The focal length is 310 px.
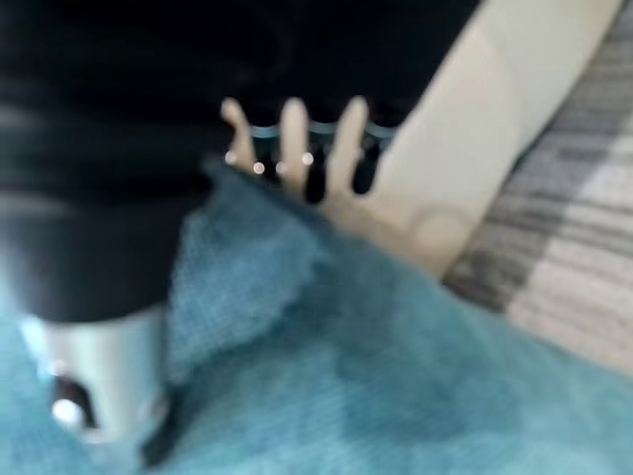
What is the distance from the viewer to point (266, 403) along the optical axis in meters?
0.085

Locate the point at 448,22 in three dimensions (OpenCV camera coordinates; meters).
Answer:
(0.030, -0.047, 0.064)

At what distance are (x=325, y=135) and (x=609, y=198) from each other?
364 mm

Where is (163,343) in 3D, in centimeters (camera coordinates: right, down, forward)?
(-3.1, 2.1, 7.1)

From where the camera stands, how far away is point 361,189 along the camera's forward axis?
0.146 m

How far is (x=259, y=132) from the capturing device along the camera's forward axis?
12.4 centimetres

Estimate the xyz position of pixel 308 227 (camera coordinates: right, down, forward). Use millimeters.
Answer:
(2, -9, 113)

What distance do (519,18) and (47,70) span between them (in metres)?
0.339

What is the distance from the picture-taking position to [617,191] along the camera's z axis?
31.7cm

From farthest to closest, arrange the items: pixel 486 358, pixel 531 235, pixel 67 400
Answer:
pixel 531 235 → pixel 486 358 → pixel 67 400

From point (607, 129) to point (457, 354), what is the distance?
414mm

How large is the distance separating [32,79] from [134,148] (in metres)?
0.013

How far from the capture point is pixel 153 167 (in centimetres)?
5.0

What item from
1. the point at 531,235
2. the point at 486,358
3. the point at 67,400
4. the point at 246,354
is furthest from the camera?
the point at 531,235

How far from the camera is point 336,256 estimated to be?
0.112 m

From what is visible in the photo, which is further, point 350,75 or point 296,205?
point 296,205

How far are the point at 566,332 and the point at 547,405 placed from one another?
0.796 ft

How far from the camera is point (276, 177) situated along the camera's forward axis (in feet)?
0.494

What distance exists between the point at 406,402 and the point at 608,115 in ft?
1.504

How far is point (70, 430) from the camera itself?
7.7 cm

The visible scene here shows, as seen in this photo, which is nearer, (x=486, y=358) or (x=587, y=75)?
(x=486, y=358)

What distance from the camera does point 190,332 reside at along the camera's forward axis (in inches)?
3.48

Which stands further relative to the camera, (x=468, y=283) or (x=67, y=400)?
(x=468, y=283)
